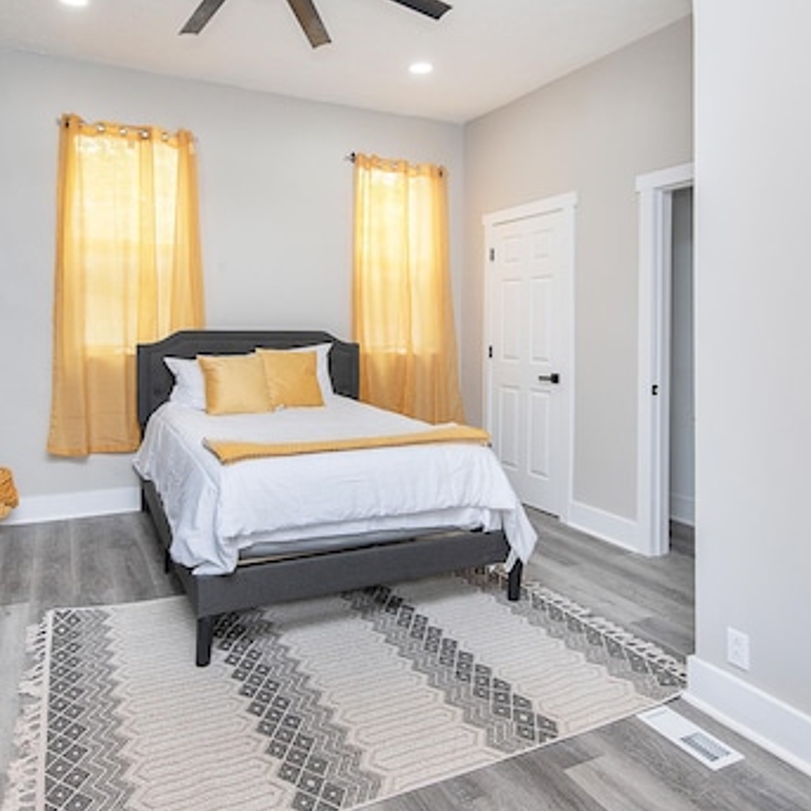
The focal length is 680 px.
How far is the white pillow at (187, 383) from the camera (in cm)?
416.4
